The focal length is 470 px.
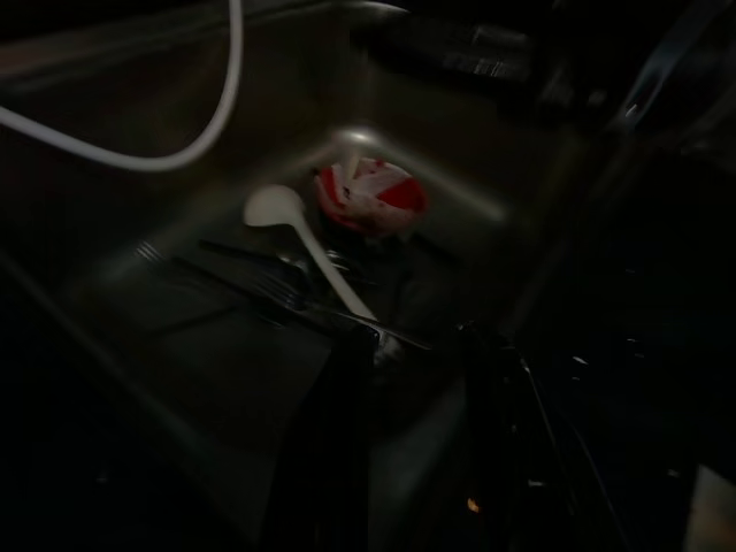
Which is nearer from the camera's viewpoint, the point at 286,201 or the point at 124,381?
the point at 124,381

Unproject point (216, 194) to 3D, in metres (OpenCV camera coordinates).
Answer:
(-0.170, -0.087, 0.515)

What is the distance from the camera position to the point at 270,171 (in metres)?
0.561

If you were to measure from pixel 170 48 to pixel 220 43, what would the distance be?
5.2 centimetres

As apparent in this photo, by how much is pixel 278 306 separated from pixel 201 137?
17.5 cm

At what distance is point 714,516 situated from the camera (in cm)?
16.5

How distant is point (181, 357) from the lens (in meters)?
0.414

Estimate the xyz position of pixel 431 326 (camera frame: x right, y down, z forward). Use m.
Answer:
(0.063, 0.055, 0.487)

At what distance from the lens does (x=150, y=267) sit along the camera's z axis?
18.05 inches

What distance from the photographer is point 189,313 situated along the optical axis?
0.445 m

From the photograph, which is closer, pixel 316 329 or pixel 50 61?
pixel 50 61

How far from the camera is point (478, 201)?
614mm

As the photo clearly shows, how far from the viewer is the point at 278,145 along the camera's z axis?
564 mm

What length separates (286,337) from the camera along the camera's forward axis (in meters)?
0.451

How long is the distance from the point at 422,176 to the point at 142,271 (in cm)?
36.2

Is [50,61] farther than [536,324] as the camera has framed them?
Yes

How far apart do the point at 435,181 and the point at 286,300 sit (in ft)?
0.892

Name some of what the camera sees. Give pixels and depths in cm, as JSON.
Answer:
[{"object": "spoon", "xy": [301, 230], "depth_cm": 49.0}]
